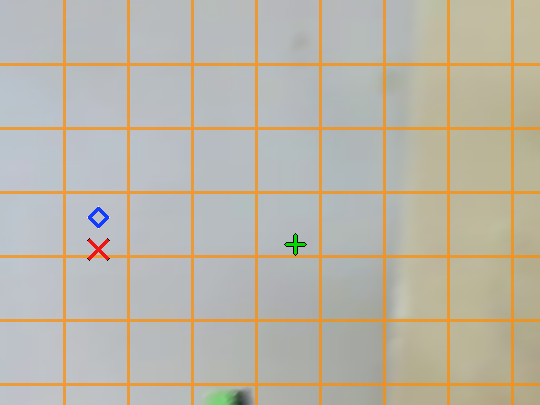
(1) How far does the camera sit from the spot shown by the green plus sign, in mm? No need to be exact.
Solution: 373 millimetres
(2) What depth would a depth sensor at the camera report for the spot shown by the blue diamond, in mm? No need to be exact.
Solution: 456 millimetres
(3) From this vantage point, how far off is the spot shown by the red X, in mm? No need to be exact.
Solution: 457 millimetres
